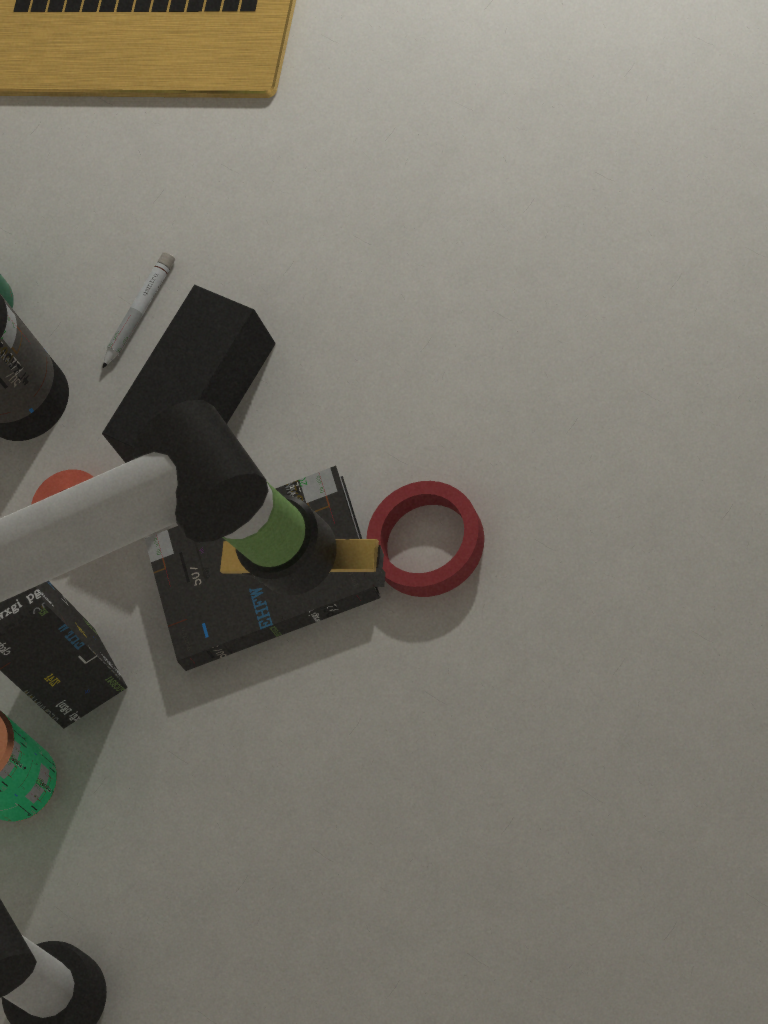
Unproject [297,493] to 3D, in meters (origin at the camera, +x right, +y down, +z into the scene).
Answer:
(-0.078, -0.017, 2.357)

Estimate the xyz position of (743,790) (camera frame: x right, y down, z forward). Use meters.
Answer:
(0.297, 0.230, 2.165)

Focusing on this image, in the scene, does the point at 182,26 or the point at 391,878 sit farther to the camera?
the point at 182,26

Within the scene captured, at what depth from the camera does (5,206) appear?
8.524 ft

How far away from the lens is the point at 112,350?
2483 millimetres

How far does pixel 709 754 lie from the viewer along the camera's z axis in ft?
7.17

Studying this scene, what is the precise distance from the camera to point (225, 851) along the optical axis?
2260 mm

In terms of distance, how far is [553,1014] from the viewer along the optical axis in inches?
83.82

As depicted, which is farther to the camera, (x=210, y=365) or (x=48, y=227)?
(x=48, y=227)

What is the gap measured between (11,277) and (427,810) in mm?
710

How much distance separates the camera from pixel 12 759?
223.5 centimetres

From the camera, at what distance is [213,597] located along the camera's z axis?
7.662 ft

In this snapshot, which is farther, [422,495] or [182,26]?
[182,26]

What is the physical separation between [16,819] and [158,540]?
0.28 metres

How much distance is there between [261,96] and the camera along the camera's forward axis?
2.57 meters

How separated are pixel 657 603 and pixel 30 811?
1.898 feet

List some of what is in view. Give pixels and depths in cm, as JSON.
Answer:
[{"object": "marker", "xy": [138, 307], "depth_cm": 249.4}]

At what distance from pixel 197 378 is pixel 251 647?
251 mm
